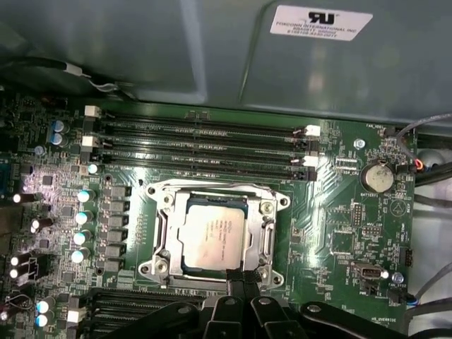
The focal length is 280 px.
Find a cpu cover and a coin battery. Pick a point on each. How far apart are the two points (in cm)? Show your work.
Cpu cover: at (268, 241), depth ≈ 19.3 cm
Coin battery: at (376, 177), depth ≈ 19.7 cm
Gap across the image ≈ 8.8 cm
Depth gap = 19.7 - 19.3 = 0.4 cm
Total distance = √(gap across the image² + depth gap²) = √(8.8² + 0.4²) = 8.8 cm
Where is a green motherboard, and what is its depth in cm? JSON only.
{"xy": [339, 226], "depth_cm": 20.1}
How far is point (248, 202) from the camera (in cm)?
19.3
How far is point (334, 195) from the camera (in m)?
0.202
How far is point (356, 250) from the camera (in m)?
0.201
